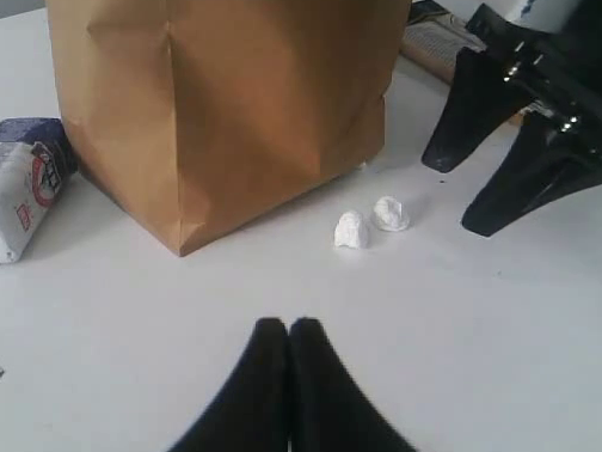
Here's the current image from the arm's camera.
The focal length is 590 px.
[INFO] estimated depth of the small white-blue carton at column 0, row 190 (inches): 13.3
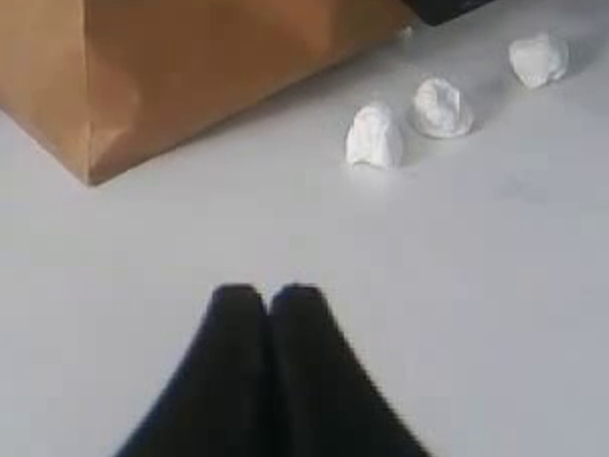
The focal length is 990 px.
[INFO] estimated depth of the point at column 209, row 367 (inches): 3.8
